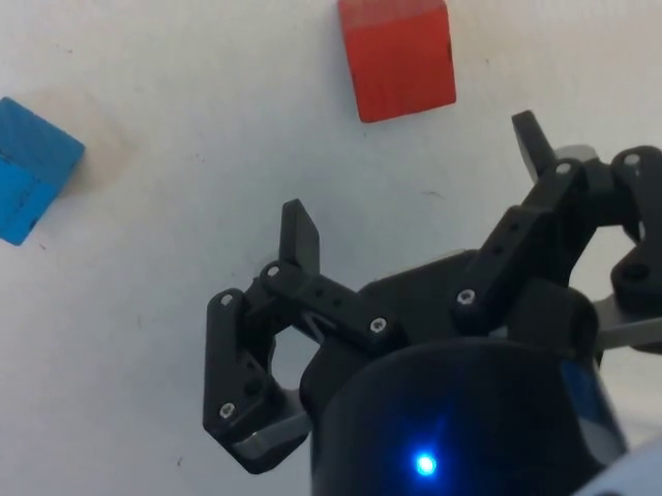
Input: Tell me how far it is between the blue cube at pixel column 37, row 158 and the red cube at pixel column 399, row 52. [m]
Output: 0.20 m
